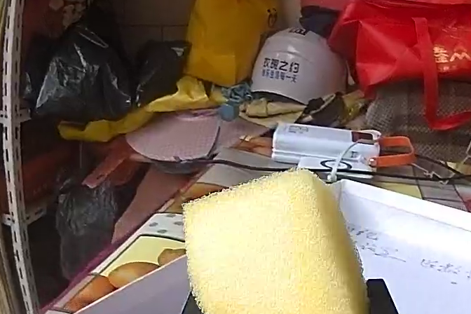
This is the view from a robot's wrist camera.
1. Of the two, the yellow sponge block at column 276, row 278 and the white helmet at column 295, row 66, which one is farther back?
The white helmet.
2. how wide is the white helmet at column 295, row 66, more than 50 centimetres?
No.
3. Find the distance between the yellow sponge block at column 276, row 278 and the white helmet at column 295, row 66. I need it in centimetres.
Approx. 81.6 centimetres.
